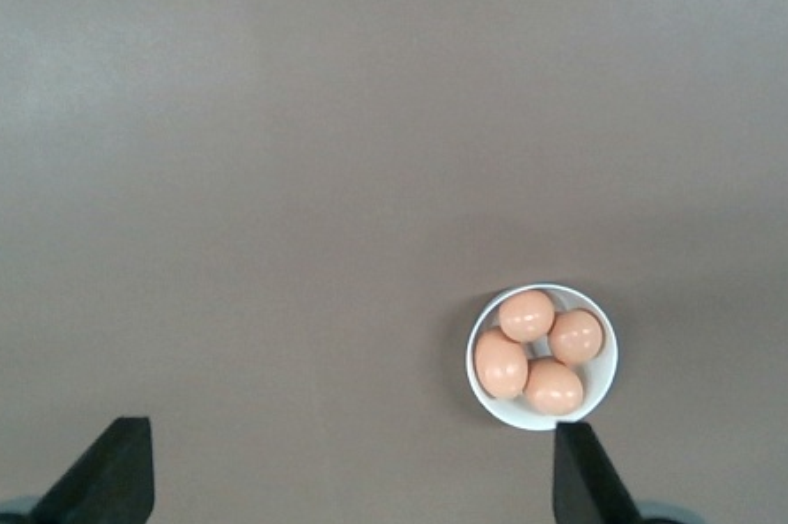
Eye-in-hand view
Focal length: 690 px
Is the orange-brown egg at (555, 392) small enough across to fit a 0.02 m opening? (Y/N) -> N
How far away does the orange-brown egg at (555, 392) sit from the point where this was shot? -> about 0.526 m
What's the straight distance from the orange-brown egg at (555, 392) over to the bowl at (599, 370)? -> about 0.047 m
